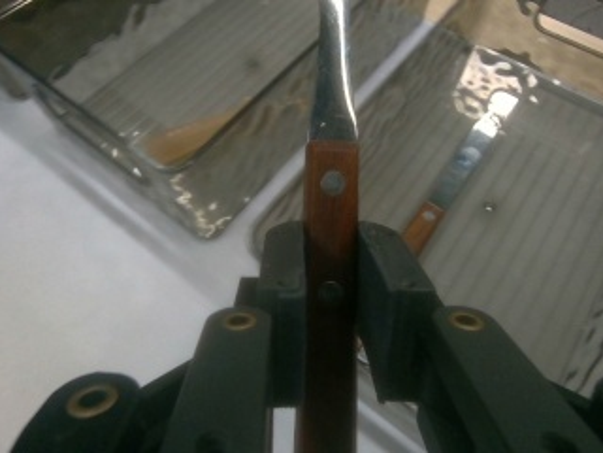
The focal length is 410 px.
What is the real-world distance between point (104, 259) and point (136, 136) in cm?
8.8

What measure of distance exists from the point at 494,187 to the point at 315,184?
21.4 cm

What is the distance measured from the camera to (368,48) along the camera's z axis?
10.61 inches

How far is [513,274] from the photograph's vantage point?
235 millimetres

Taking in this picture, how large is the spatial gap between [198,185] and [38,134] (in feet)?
0.537

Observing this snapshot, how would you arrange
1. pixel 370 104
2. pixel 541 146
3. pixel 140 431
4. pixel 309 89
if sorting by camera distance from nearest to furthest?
pixel 140 431
pixel 370 104
pixel 309 89
pixel 541 146

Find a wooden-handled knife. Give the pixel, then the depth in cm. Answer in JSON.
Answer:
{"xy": [453, 187], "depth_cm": 26.0}

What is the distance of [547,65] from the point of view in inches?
11.80

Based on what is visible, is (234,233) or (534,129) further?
(534,129)

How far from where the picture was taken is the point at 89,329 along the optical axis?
219 mm

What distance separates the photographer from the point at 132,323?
0.723ft

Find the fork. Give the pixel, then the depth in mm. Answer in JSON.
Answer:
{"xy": [328, 202], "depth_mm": 84}

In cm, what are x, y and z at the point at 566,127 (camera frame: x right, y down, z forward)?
(18.2, -6.8, 28.4)

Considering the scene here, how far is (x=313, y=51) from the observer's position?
20.9 cm

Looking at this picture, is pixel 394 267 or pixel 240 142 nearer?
pixel 394 267

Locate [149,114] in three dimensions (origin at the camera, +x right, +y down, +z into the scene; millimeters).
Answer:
(-106, -78, 283)

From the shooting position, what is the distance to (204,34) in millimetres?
318

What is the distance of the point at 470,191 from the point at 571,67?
129 millimetres

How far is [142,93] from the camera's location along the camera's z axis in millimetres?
291
